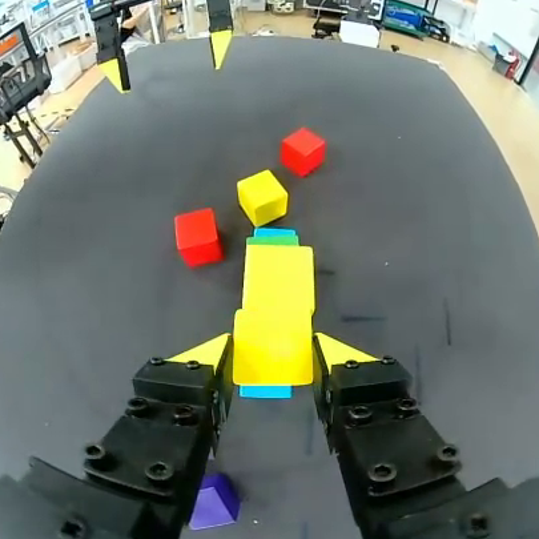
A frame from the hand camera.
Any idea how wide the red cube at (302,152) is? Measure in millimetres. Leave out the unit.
42
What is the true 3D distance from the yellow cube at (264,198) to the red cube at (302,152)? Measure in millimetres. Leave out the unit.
63
